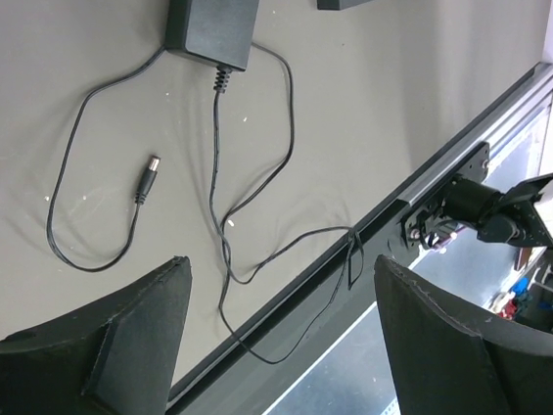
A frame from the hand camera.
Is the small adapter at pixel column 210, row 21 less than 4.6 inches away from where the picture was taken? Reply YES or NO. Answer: NO
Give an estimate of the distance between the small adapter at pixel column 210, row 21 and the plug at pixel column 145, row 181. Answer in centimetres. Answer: 11.3
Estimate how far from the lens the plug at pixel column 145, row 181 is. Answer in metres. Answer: 0.266
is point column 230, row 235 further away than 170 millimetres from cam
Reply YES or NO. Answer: YES
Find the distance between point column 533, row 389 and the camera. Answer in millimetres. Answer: 53
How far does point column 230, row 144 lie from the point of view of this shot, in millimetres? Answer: 304
